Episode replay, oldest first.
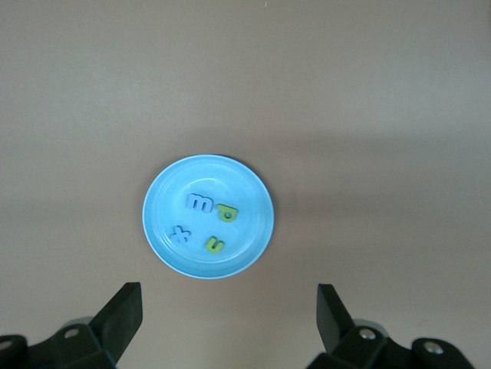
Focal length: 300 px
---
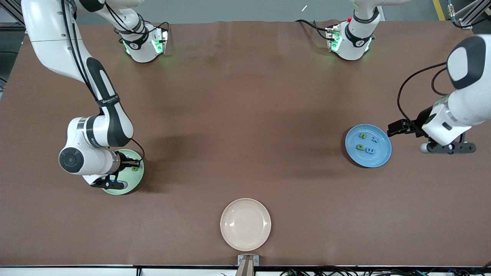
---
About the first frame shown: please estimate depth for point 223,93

441 mm

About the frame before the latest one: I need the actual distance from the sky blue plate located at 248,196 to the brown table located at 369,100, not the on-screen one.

235 mm

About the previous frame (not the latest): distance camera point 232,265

481 mm

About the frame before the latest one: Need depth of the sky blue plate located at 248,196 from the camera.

471 mm

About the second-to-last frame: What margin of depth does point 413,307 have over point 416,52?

94 mm

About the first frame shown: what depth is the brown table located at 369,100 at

454 mm

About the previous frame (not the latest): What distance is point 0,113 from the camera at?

431 mm

